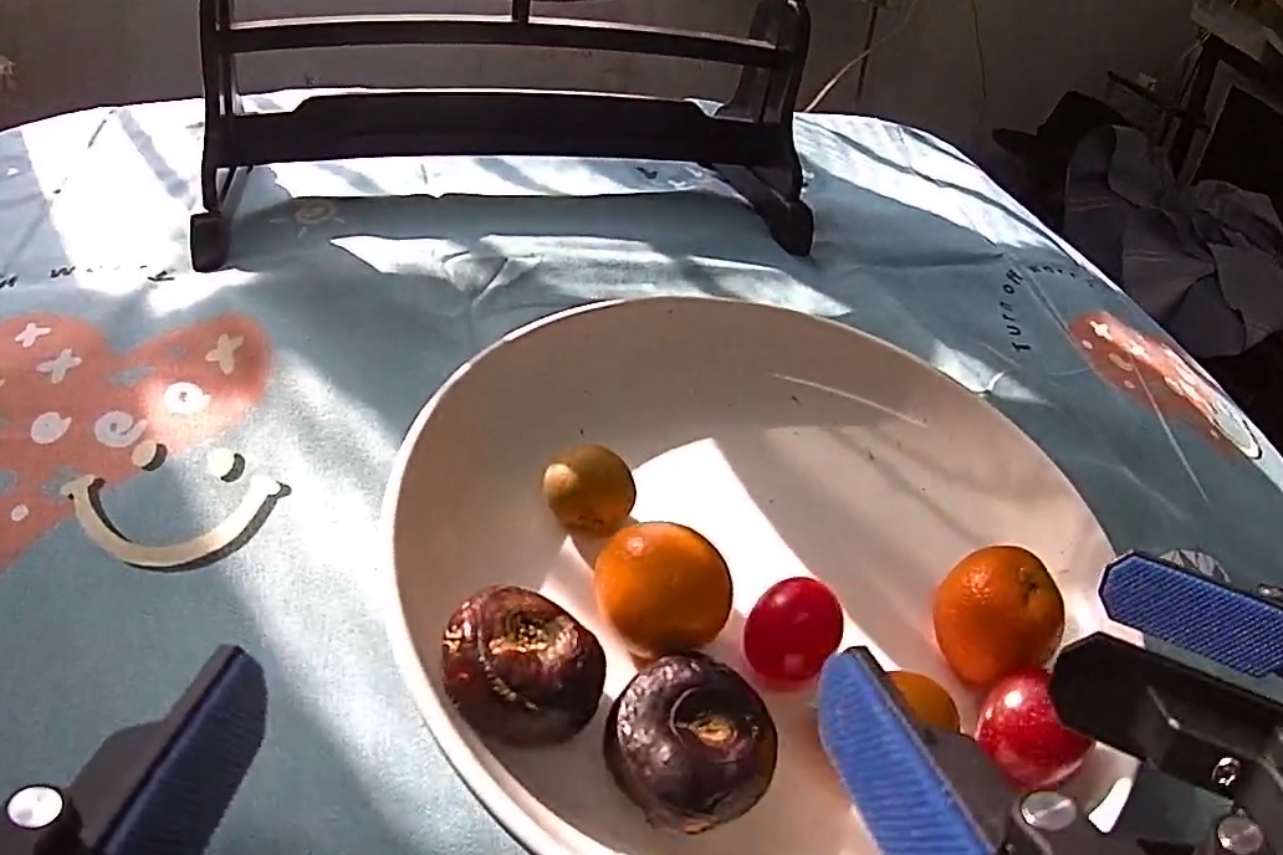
**Horizontally speaking, is the orange located at [998, 609] between the dark brown wrinkled fruit located at [522, 665] and the left edge of the image?**
No.

**If x-coordinates increased from the right edge toward the left edge, would the orange located at [998, 609] have a lower x-coordinate than the dark brown wrinkled fruit located at [522, 665]?**
Yes.

